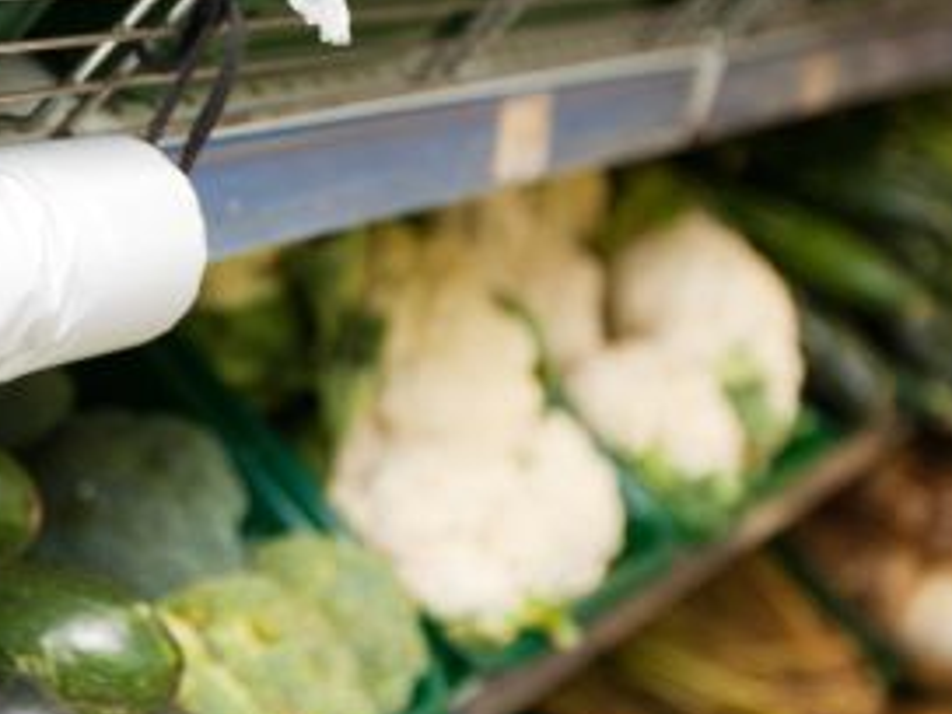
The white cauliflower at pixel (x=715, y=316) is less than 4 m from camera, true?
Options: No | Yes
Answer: Yes
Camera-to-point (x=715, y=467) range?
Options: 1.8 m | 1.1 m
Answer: 1.8 m
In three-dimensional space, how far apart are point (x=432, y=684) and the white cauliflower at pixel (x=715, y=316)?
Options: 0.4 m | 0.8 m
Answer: 0.4 m
